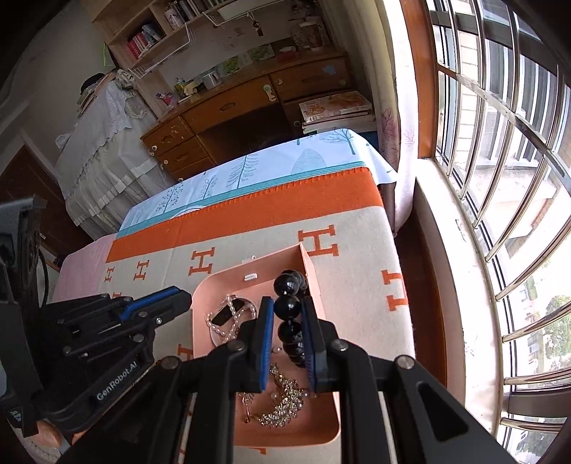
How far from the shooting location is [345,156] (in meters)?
0.326

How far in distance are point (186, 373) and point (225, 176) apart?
41.4cm

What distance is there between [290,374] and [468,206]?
0.728m

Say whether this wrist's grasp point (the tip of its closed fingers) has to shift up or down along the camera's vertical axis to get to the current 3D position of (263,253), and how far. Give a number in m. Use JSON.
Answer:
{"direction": "up", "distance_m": 0.027}

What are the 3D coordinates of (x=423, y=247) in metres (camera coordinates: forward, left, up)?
(0.739, -0.538, -0.006)

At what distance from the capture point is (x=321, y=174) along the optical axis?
321 millimetres

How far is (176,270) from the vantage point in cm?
32.5

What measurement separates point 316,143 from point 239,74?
95.5 cm

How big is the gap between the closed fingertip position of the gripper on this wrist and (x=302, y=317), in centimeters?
1.9

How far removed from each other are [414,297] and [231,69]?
1.654 m

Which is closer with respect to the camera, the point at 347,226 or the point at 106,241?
the point at 347,226

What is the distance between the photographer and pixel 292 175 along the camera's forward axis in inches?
13.59

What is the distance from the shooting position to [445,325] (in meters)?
0.519

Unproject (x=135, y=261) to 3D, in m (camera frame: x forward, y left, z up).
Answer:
(0.392, 0.329, -0.033)

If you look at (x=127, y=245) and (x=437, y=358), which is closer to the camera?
(x=127, y=245)

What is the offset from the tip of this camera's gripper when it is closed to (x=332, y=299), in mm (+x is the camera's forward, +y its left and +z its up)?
(86, -46, -18)

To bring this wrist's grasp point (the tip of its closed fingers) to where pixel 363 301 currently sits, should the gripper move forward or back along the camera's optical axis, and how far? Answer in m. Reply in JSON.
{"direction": "forward", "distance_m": 0.074}

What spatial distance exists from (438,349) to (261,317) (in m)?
0.770

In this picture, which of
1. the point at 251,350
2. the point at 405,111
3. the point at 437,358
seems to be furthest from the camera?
the point at 437,358

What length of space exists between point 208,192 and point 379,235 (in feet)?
1.092

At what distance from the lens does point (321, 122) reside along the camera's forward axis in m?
0.654

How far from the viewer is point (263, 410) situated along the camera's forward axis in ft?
0.550

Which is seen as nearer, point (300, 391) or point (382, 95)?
point (300, 391)

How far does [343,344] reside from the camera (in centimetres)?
7.8

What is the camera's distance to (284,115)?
39.51 inches

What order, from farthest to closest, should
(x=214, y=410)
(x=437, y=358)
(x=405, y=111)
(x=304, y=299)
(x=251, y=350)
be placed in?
(x=437, y=358) → (x=405, y=111) → (x=304, y=299) → (x=251, y=350) → (x=214, y=410)

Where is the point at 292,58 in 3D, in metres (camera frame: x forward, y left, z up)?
(0.734, -0.029, 0.870)
